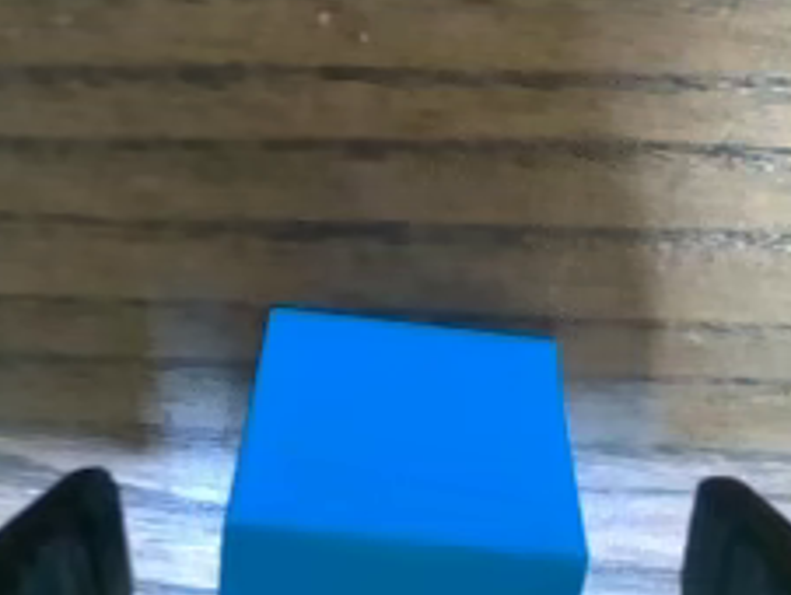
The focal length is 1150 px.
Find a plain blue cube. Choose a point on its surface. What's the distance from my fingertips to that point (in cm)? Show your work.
Where the fingertips would meet: pixel (408, 532), depth ≈ 9.9 cm
Plain blue cube: pixel (404, 547), depth ≈ 7.8 cm
Ahead = object depth - fingertip depth = 7.8 - 9.9 = -2.1 cm
Right of the fingertips ≈ 0.0 cm
Down from the fingertips ≈ -0.5 cm
Straight-line distance = √(ahead² + right² + down²) = √((-2.1)² + 0.0² + (-0.5)²) = 2.2 cm
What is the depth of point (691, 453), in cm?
10.9
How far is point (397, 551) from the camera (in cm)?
7.8
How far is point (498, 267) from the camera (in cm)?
9.9
